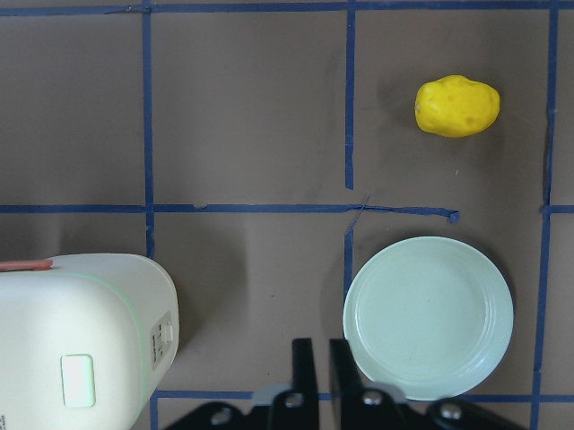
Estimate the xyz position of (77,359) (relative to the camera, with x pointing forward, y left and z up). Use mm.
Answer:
(336, 175, -120)

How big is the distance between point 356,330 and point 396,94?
289 millimetres

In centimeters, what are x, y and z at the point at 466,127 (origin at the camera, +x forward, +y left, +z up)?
(45.1, -19.0, 9.2)

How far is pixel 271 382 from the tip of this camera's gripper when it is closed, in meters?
0.399

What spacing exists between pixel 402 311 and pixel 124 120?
411 millimetres

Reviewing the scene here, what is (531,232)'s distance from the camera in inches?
19.75

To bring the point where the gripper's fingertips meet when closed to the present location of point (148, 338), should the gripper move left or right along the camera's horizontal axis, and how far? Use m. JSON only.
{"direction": "left", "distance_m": 0.145}

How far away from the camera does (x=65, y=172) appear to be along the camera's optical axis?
508 millimetres

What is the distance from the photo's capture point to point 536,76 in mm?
486

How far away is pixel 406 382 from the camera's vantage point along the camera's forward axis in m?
0.513

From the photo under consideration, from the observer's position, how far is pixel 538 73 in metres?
0.486

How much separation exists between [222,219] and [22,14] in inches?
13.56

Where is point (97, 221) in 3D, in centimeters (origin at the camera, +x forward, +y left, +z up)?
(51.3, 24.2, -1.2)

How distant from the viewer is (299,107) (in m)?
0.496

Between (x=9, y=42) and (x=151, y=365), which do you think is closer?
(x=151, y=365)

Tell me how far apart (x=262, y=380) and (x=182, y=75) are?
38.9 cm

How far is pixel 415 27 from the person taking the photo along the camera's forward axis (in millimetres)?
485

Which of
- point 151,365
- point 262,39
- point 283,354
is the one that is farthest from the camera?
point 283,354

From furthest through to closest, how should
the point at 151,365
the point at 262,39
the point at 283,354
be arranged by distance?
the point at 283,354, the point at 262,39, the point at 151,365

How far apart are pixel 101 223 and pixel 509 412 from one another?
56.4cm

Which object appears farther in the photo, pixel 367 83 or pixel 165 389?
pixel 165 389

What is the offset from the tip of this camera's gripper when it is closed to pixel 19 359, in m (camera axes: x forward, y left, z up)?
(0.174, 0.232, -0.060)

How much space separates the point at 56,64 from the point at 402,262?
481mm

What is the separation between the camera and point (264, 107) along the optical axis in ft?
1.630

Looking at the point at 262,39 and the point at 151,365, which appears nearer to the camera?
the point at 151,365

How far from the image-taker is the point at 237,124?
19.66 inches

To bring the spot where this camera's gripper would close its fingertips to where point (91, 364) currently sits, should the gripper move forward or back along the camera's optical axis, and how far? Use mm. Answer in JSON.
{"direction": "forward", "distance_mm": 178}
